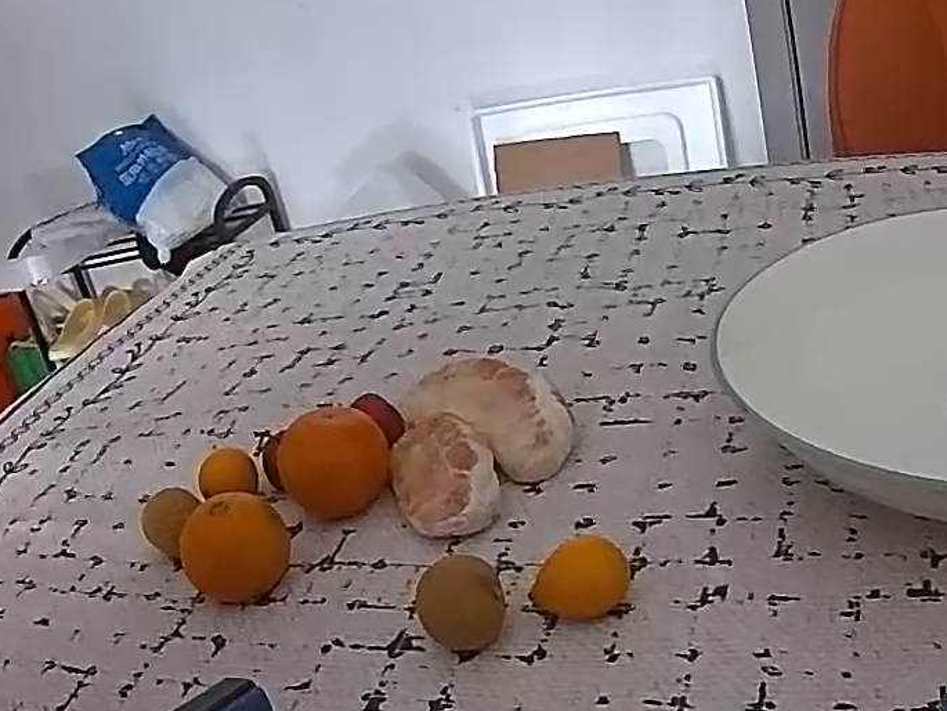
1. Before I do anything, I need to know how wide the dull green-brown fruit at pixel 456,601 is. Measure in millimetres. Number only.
26
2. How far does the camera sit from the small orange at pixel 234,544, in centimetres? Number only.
32.6
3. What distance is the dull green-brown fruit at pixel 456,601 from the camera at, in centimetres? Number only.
28.8
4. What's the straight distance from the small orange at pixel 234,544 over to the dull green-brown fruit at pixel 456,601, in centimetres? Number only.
8.9
